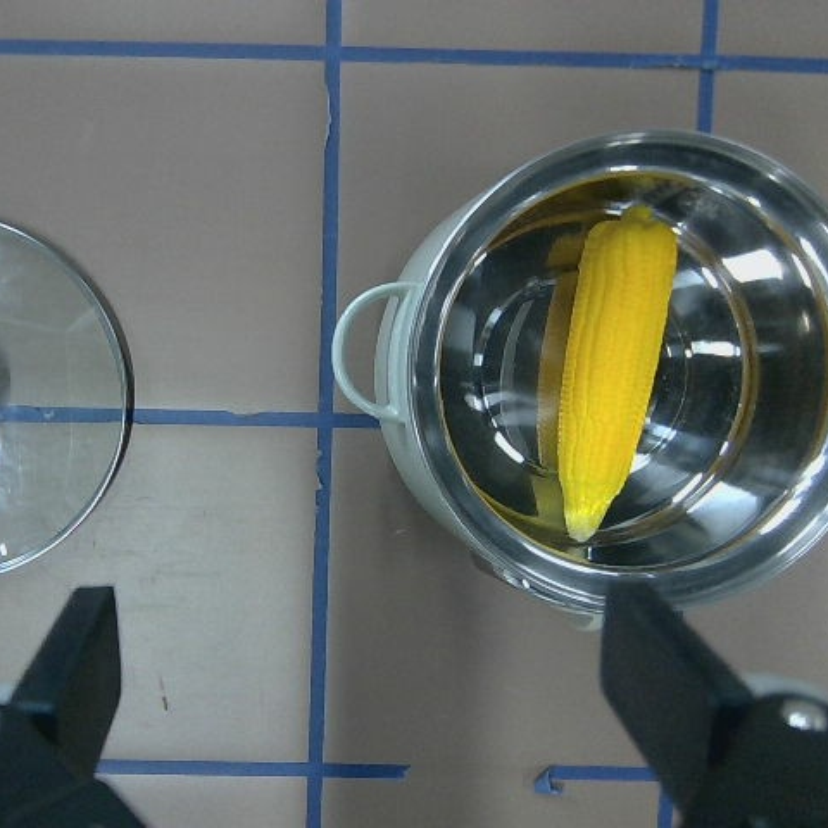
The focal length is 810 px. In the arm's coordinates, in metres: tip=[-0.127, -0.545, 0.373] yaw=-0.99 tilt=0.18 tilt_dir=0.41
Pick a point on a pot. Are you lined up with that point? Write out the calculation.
Pot: pixel (728, 499)
Where the gripper would land: (315, 455)
Offset right in the picture ≈ 0.223 m
Offset up in the picture ≈ -0.021 m
Picture right, in the arm's axes = (cos(yaw), sin(yaw)) = (cos(-0.99), sin(-0.99)) = (0.549, -0.836)
Picture up, in the arm's axes = (-sin(yaw), cos(yaw)) = (0.836, 0.549)
Move = offset right × picture right + offset up × picture up = 0.223 × (0.549, -0.836) + (-0.021) × (0.836, 0.549) = (0.105, -0.198) m
Target = tip + move = (-0.127, -0.545) + (0.105, -0.198) = (-0.022, -0.743) m
Length of the move = √(0.105² + (-0.198)²) = 0.224 m
Lined up (within 0.02 m)? 0.224 ≥ 0.02, so no
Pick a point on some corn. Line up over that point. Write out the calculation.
Corn: pixel (628, 257)
Where the gripper would land: (315, 455)
Offset right in the picture ≈ 0.170 m
Offset up in the picture ≈ 0.111 m
Picture right, in the arm's axes = (cos(yaw), sin(yaw)) = (cos(-0.99), sin(-0.99)) = (0.549, -0.836)
Picture up, in the arm's axes = (-sin(yaw), cos(yaw)) = (0.836, 0.549)
Move = offset right × picture right + offset up × picture up = 0.170 × (0.549, -0.836) + 0.111 × (0.836, 0.549) = (0.186, -0.081) m
Target = tip + move = (-0.127, -0.545) + (0.186, -0.081) = (0.059, -0.626) m
Length of the move = √(0.186² + (-0.081)²) = 0.203 m
Lined up already (within 0.02 m)? 0.203 ≥ 0.02, so no
